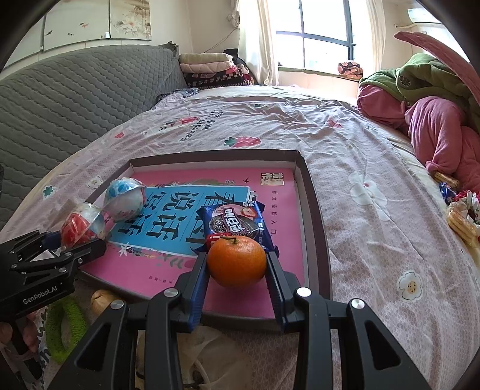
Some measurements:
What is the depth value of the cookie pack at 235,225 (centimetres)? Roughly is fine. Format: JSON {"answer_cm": 15}
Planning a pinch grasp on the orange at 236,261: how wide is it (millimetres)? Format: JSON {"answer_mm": 35}
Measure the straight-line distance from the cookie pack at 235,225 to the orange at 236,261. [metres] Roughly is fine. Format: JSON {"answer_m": 0.05}
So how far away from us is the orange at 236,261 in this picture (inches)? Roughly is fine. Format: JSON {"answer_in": 4}
